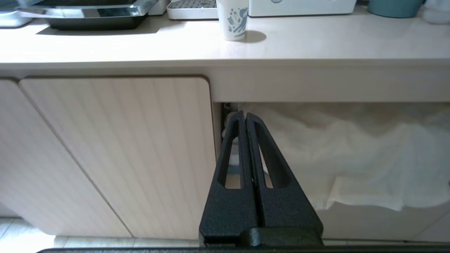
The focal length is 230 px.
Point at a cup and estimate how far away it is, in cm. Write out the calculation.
Location: (238, 18)
Edge pixels: (219, 20), (247, 20)
Apparent span = 247 - 219 = 28 px
True span ≈ 5.8 cm
Distance from the camera = focal length · true span / apparent span = 230 · 5.8 / 28 = 47.6 cm
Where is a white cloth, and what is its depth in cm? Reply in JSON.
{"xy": [366, 150], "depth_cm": 71.4}
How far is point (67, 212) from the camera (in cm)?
87.0
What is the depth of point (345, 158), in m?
0.737
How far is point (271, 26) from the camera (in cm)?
55.5
